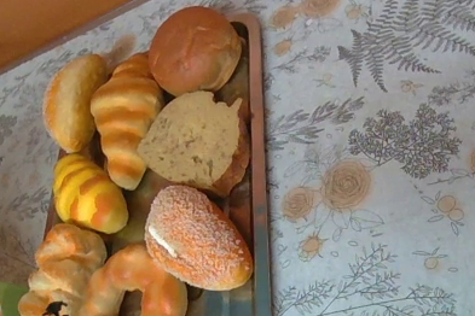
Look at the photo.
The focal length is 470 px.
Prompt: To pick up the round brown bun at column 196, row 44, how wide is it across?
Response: 0.09 m

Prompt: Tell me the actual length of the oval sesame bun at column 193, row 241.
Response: 0.10 m

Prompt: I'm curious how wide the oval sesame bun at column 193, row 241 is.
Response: 0.06 m

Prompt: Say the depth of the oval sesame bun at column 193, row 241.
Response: 0.34 m

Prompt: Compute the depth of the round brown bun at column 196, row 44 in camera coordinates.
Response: 0.43 m

